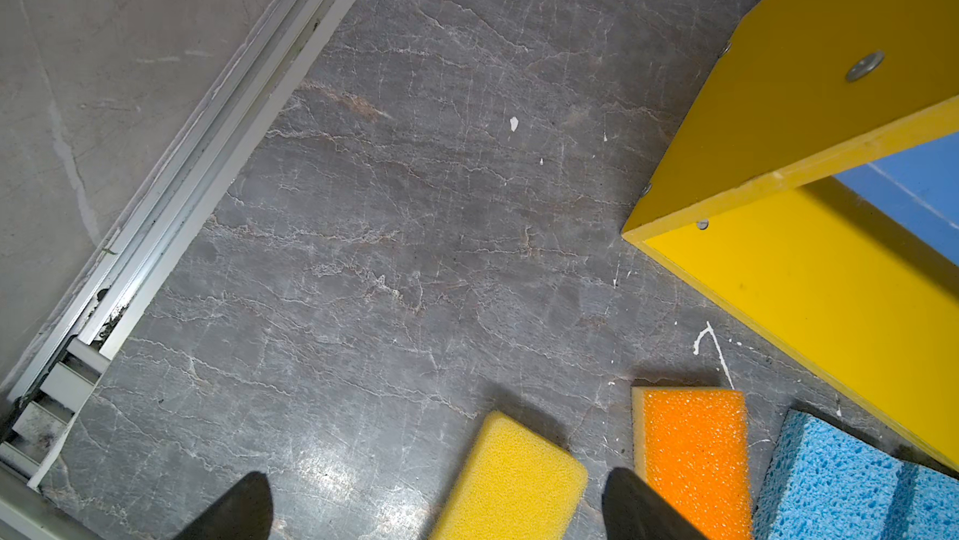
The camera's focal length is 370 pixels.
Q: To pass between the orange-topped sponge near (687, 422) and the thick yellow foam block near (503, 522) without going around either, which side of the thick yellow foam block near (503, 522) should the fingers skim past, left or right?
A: Right.
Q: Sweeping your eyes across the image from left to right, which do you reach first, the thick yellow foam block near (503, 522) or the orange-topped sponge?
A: The thick yellow foam block.
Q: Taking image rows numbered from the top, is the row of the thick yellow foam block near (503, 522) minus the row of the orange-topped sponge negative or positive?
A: Positive.
